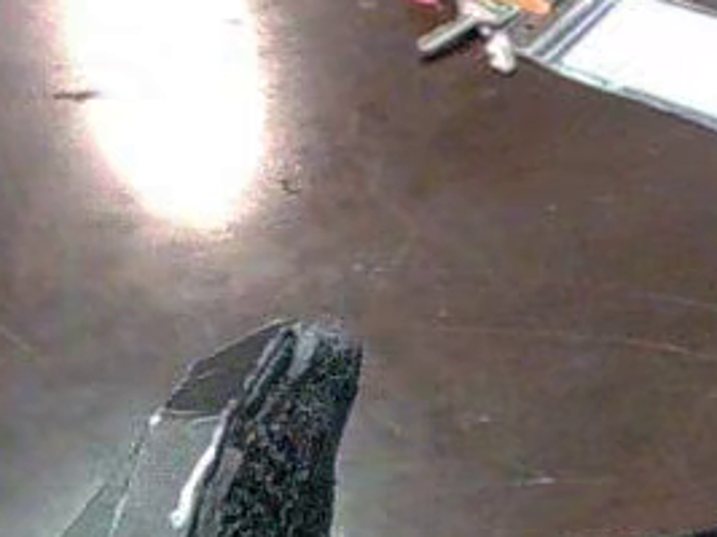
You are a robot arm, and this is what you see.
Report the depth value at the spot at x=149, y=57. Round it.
16 inches
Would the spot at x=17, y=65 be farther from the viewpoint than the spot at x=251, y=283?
Yes
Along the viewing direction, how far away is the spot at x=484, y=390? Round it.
11 inches
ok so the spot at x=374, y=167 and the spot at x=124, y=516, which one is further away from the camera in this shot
The spot at x=374, y=167
